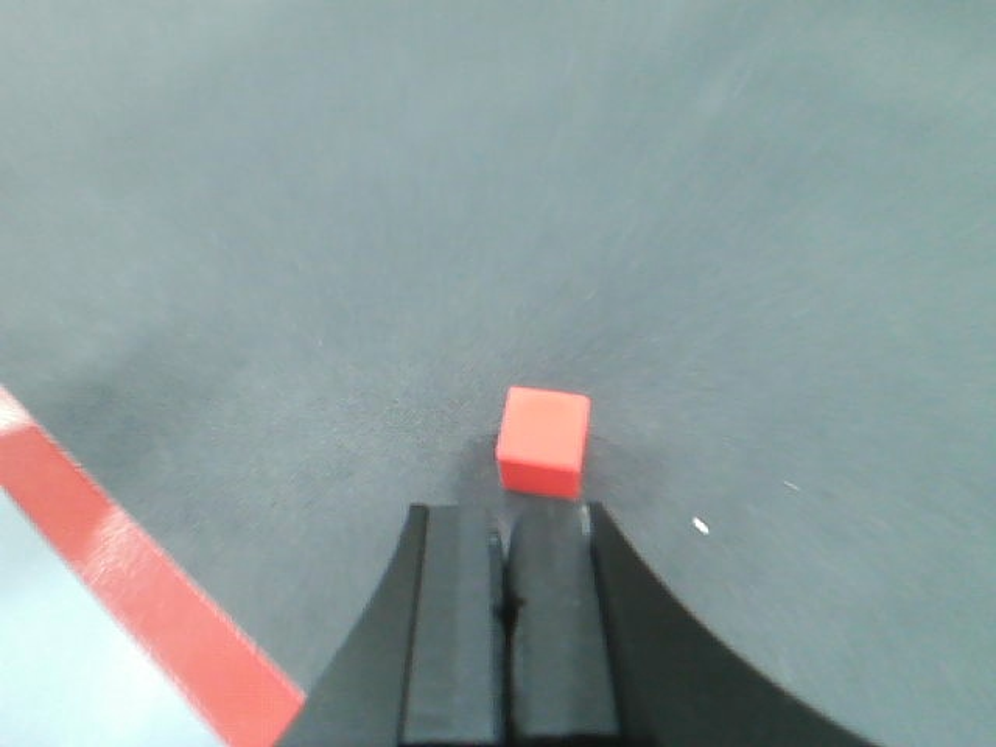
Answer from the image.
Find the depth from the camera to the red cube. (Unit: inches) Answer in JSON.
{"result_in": 12.6}

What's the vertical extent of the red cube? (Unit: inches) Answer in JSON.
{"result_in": 1.2}

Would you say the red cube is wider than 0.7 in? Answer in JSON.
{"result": true}

